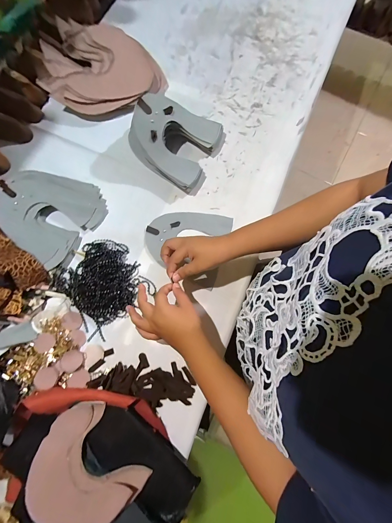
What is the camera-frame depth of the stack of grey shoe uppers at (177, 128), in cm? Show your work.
Edge pixels: (134, 107), (217, 149)
True size parallel to the image plane ≈ 18.9 cm
Size in pixels = √((217 − 134)² + (149 − 107)²) = 93 px
Focal length ≈ 230 px
Distance from the camera = focal length × true size ÷ size in pixels = 230 × 18.9 ÷ 93 = 46.7 cm
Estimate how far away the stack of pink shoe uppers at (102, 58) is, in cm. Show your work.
Edge pixels: (36, 81), (166, 81)
True size parallel to the image plane ≈ 29.7 cm
Size in pixels = 166 − 36 = 130 px
Distance from the camera = focal length × true size ÷ size in pixels = 230 × 29.7 ÷ 130 = 52.5 cm
